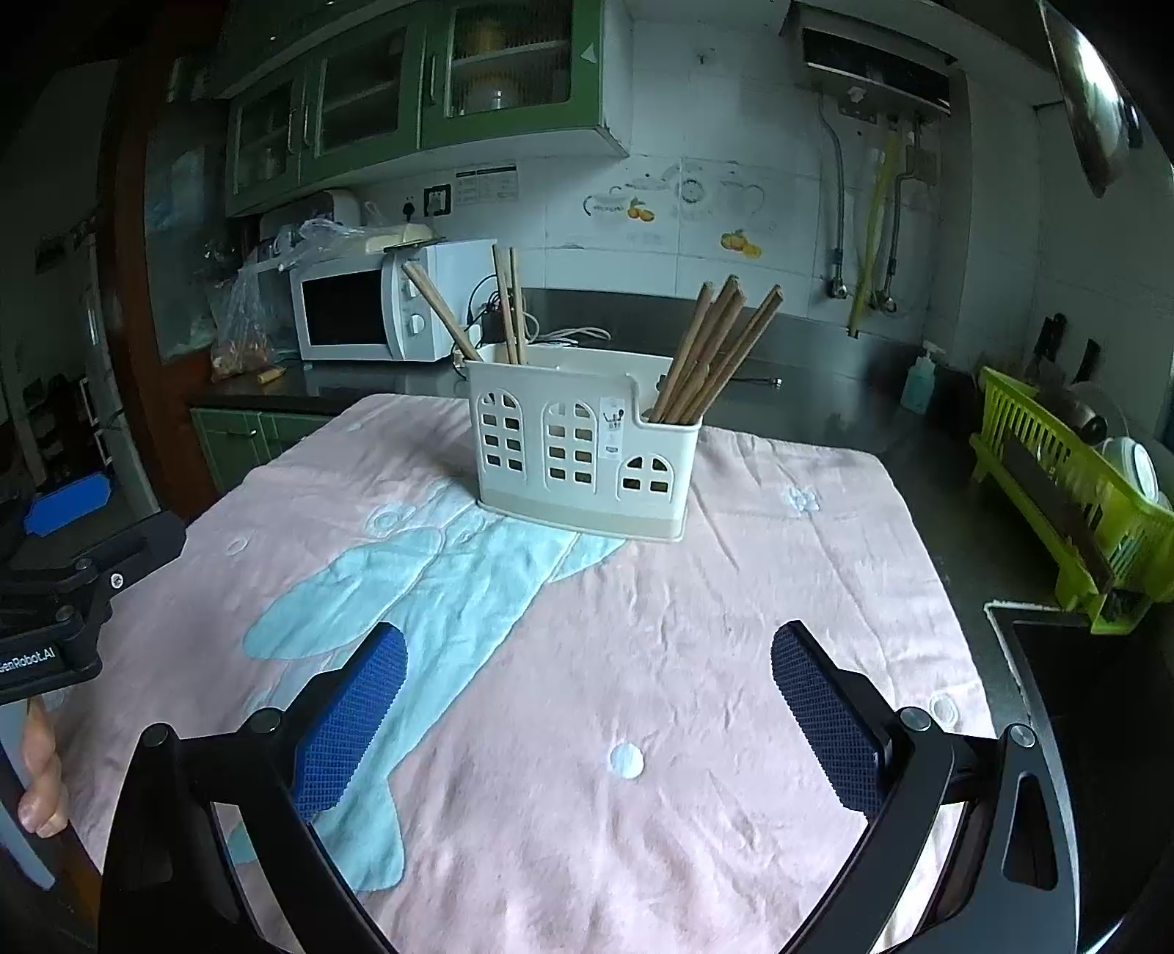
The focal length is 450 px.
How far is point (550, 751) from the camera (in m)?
0.225
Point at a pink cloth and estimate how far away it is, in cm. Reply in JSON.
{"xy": [536, 849], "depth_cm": 17.5}
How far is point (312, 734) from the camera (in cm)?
6.2
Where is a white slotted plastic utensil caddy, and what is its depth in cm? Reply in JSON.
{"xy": [569, 455], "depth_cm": 36.1}
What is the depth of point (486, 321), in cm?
87.1
